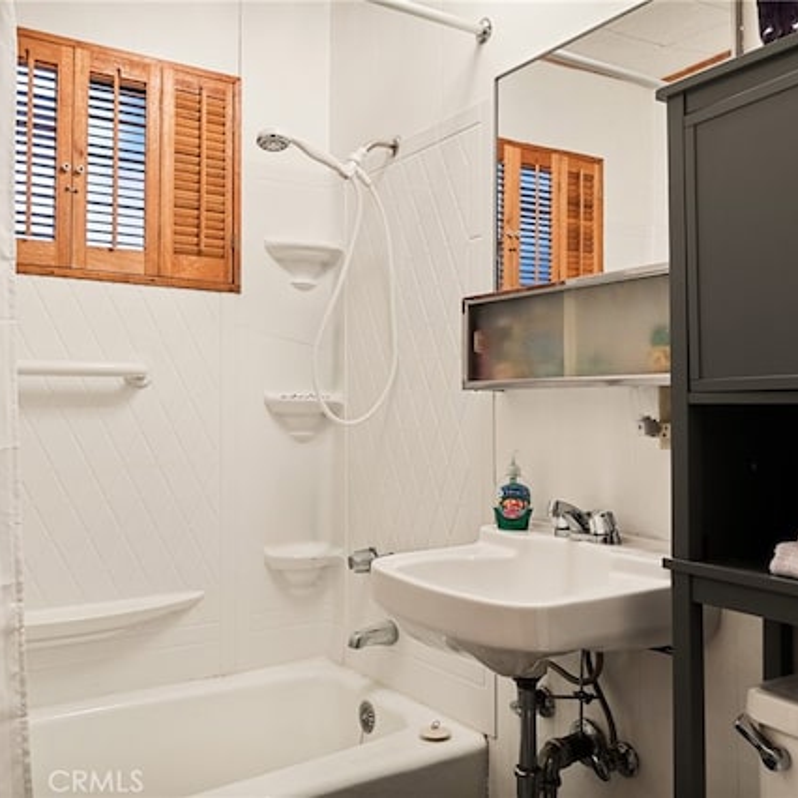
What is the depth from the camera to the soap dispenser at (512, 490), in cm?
194.7
